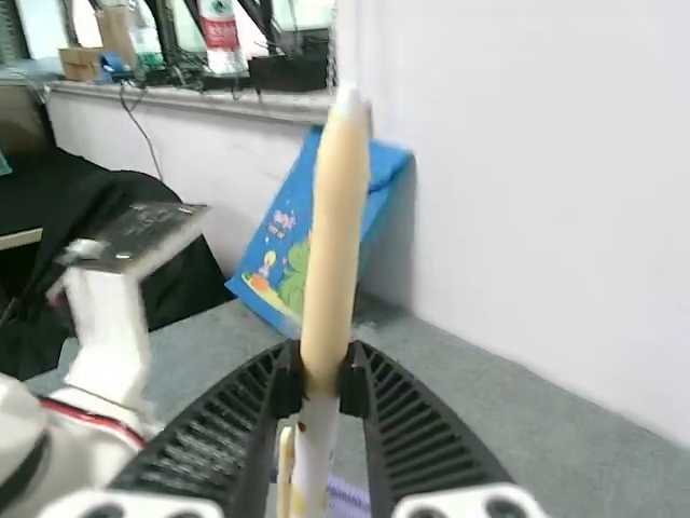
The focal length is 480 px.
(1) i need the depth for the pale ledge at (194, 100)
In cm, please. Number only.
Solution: 85.0
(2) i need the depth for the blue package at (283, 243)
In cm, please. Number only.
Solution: 64.5
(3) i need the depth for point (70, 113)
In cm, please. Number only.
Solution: 142.3
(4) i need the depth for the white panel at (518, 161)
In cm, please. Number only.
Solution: 48.4
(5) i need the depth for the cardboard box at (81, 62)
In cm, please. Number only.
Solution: 125.6
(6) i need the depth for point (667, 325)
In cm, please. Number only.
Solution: 42.7
